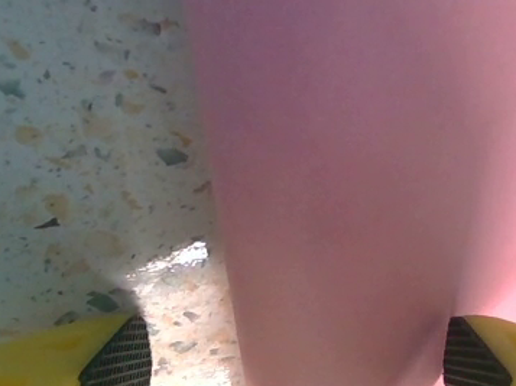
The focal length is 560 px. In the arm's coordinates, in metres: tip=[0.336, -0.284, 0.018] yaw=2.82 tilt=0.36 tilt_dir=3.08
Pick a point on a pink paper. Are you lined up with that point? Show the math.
Pink paper: at (418, 77)
Spot straight below the gripper: (285, 319)
Offset right in the picture ≈ 0.023 m
Offset up in the picture ≈ 0.041 m
Picture right, in the arm's axes = (cos(yaw), sin(yaw)) = (cos(2.82), sin(2.82)) = (-0.949, 0.316)
Picture up, in the arm's axes = (-sin(yaw), cos(yaw)) = (-0.316, -0.949)
Move = offset right * picture right + offset up * picture up = 0.023 * (-0.949, 0.316) + 0.041 * (-0.316, -0.949) = (-0.035, -0.032) m
Goal = tip + move = (0.336, -0.284) + (-0.035, -0.032) = (0.301, -0.316) m
Distance to move = sqrt((-0.035)^2 + (-0.032)^2) = 0.047 m
Lined up (within 0.02 m)? 0.047 >= 0.02, so no
